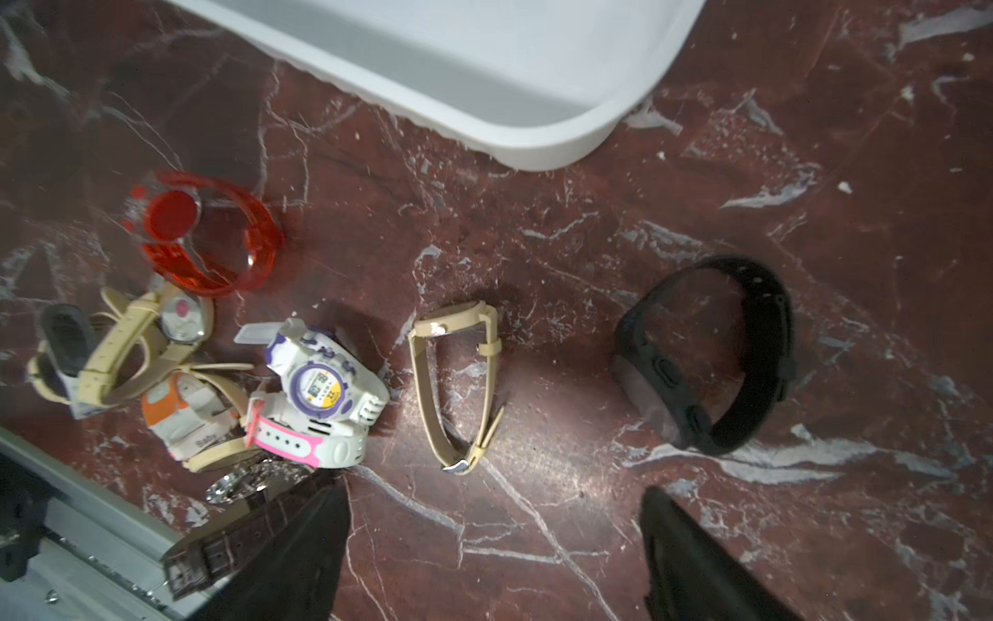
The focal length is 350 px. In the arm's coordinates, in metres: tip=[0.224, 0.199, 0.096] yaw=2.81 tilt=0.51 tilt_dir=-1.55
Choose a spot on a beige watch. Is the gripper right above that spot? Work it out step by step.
Beige watch: pixel (184, 313)
Going straight down, the gripper lands at: (521, 412)
Offset right in the image ≈ -0.209 m
Offset up in the image ≈ 0.046 m
Image right, in the arm's axes = (cos(yaw), sin(yaw)) = (cos(2.81), sin(2.81)) = (-0.946, 0.326)
Image up, in the arm's axes = (-sin(yaw), cos(yaw)) = (-0.326, -0.946)
Move = offset right · image right + offset up · image up = -0.209 · (-0.946, 0.326) + 0.046 · (-0.326, -0.946) = (0.183, -0.112) m
Target = tip + move = (0.224, 0.199) + (0.183, -0.112) = (0.407, 0.087) m
Length of the move = √(0.183² + (-0.112)²) = 0.215 m
Lined up (within 0.02 m)? 0.215 ≥ 0.02, so no
